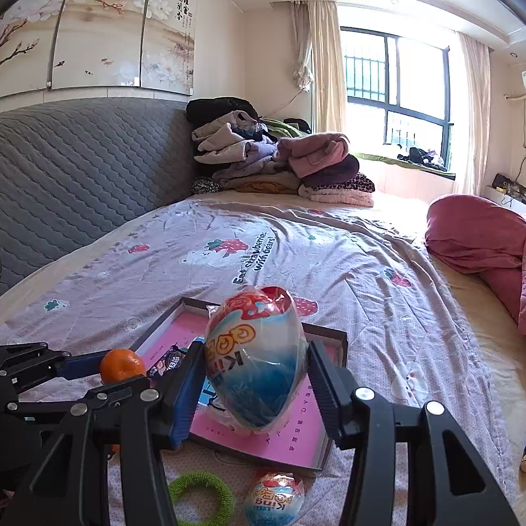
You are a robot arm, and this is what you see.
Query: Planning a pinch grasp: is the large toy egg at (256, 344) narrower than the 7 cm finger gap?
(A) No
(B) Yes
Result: B
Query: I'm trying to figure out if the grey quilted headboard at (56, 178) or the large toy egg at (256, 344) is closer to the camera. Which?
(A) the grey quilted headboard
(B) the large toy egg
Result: B
